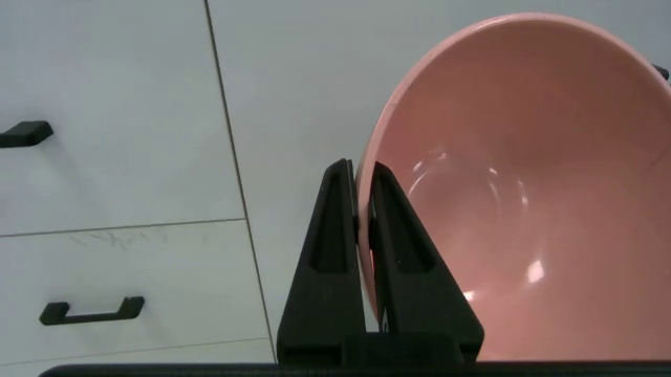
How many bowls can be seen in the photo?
One bowl.
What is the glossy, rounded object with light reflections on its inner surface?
A pink bowl.
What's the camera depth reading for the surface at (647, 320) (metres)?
Around 0.148 meters.
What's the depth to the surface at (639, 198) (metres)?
The depth is 0.157 meters.
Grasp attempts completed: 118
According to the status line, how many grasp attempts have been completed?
A total of 118 grasp attempts have been completed.
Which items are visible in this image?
A pink bowl, a black gripper, and white cabinet fronts with black handles are visible.
